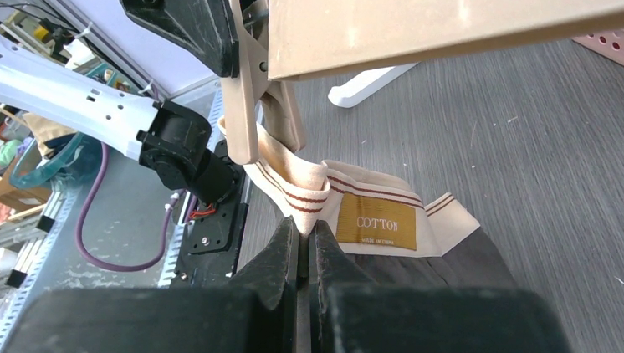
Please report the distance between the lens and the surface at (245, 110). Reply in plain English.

In camera coordinates, the surface at (245, 110) has a depth of 12.3cm.

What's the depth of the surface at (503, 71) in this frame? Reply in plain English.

The surface at (503, 71) sits 41.8cm from the camera.

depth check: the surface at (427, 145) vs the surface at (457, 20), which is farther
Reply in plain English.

Measured from the camera, the farther of the surface at (427, 145) and the surface at (457, 20) is the surface at (427, 145).

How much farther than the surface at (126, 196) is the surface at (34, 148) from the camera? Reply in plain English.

The additional distance from the camera to the surface at (34, 148), beyond the surface at (126, 196), is 14.7cm.

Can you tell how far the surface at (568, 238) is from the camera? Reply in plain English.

The surface at (568, 238) is at a depth of 29.5cm.

